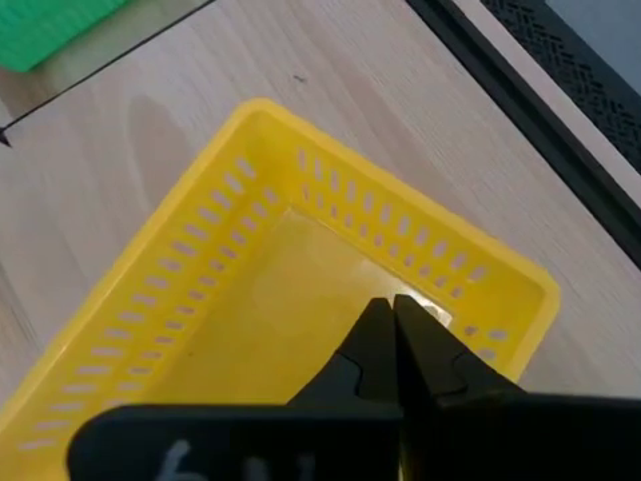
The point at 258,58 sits 209 millimetres from the camera.
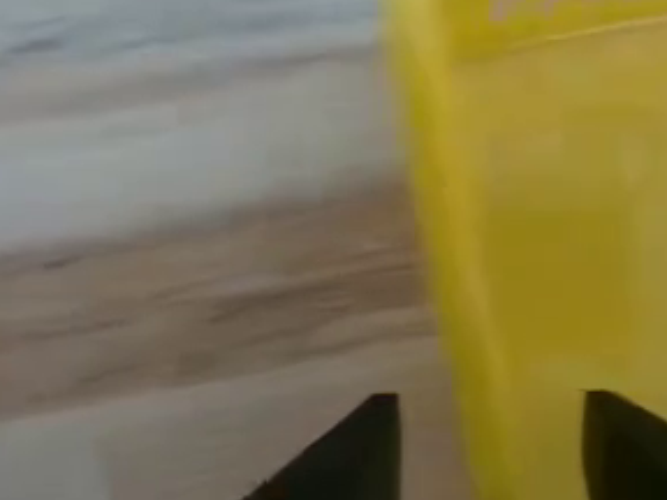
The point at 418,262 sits 137 millimetres from the camera.
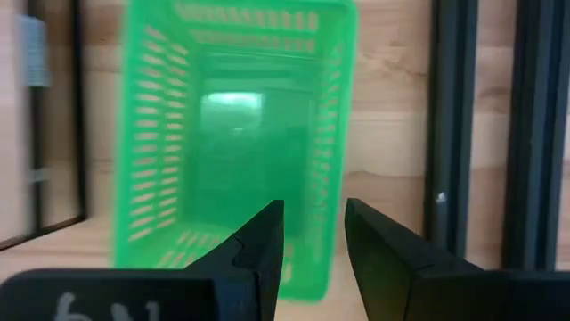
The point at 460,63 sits 177 millimetres from the camera.
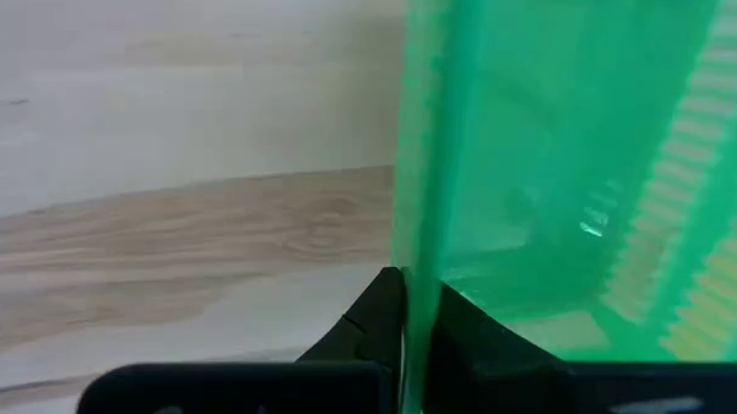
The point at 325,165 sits 169 millimetres from the camera.
